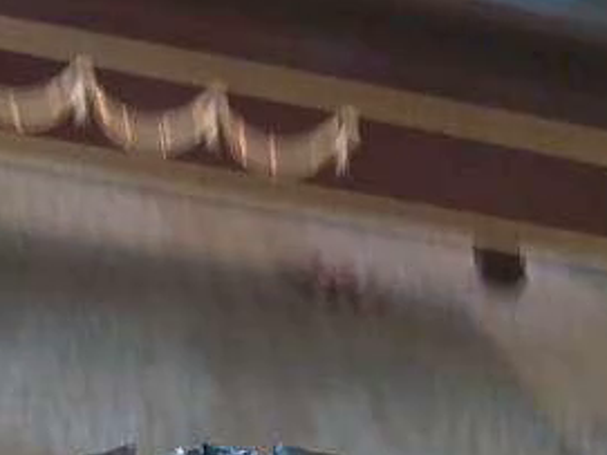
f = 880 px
<question>Taking pixel (399, 43) as the reference, how far behind it is pixel (498, 361) in depth?</question>
<answer>632 mm</answer>
<question>Now determine: pixel (424, 267) or pixel (480, 382), which is farther from the camera?</question>
<answer>Pixel (424, 267)</answer>
<question>what depth is pixel (142, 337) at</question>
<answer>1129 mm</answer>
<question>Can you estimate how far pixel (142, 337) is from pixel (399, 43)?</question>
<answer>573 mm</answer>
<question>What distance is pixel (97, 370) from the camera at?</question>
<answer>1018 mm</answer>
